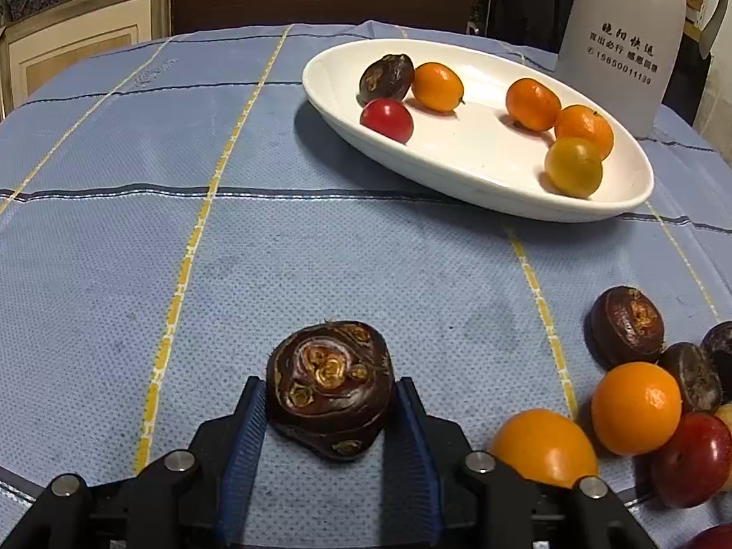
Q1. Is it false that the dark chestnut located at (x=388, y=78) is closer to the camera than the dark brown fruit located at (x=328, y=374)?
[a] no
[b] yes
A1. b

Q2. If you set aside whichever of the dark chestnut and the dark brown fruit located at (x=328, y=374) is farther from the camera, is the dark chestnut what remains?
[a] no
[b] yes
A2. a

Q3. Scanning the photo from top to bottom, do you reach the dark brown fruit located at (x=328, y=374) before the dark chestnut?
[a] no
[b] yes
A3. a

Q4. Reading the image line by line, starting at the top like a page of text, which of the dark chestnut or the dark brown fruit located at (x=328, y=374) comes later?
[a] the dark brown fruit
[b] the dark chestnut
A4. a

